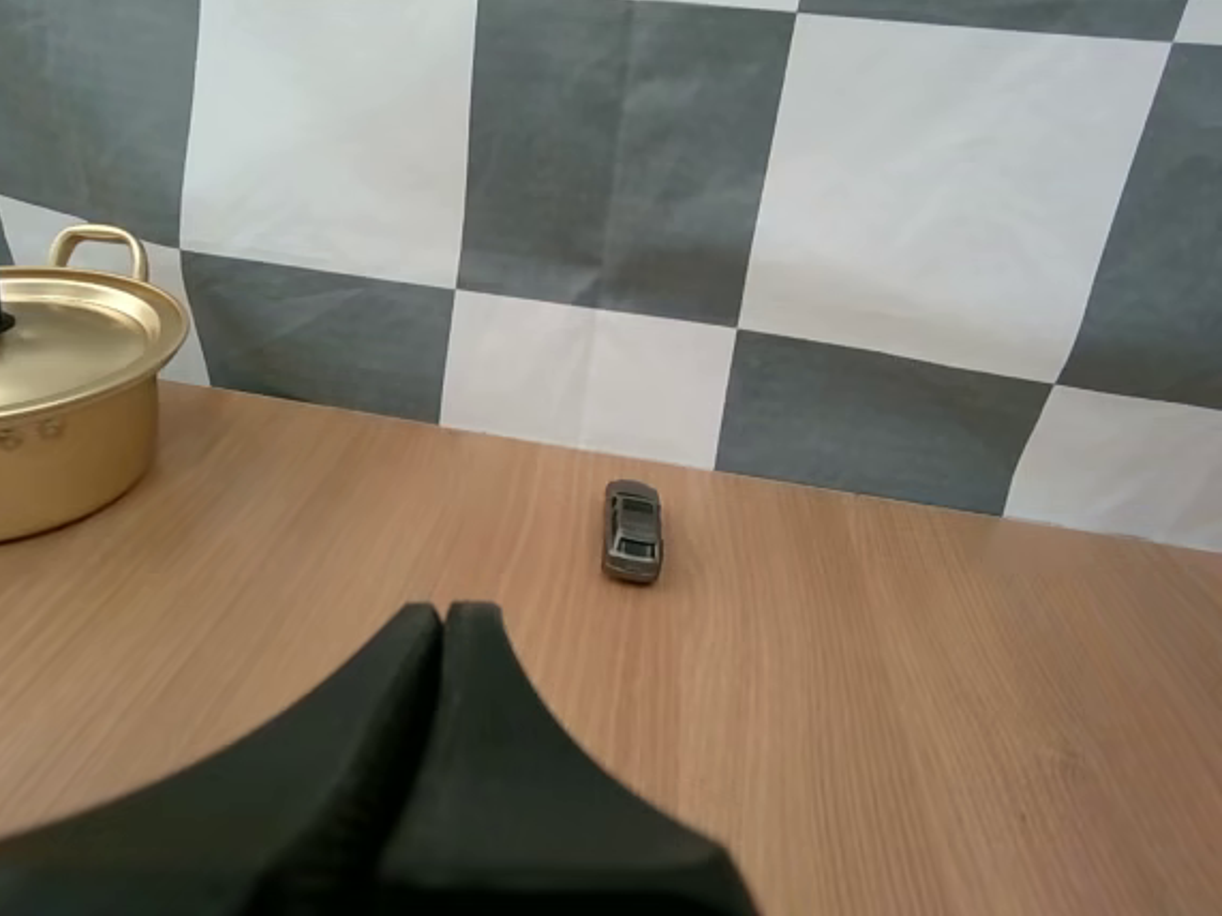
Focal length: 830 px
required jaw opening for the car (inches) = 1.0
